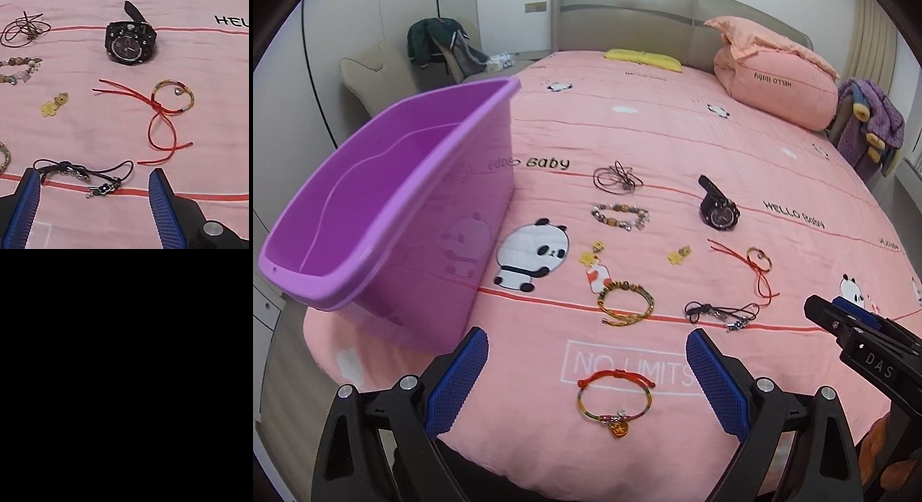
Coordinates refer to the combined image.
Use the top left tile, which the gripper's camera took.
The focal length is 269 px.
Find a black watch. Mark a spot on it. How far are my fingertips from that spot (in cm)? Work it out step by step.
Where the fingertips would meet: pixel (96, 188), depth ≈ 12.9 cm
Black watch: pixel (130, 37), depth ≈ 31.8 cm
Forward = object depth - fingertip depth = 31.8 - 12.9 = 18.9 cm
Right of the fingertips ≈ 4.3 cm
Down from the fingertips ≈ -13.1 cm
Distance = √(forward² + right² + down²) = √(18.9² + 4.3² + (-13.1)²) = 23.4 cm
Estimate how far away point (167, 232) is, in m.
0.087
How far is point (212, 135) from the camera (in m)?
0.254
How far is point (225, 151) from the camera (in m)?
0.240
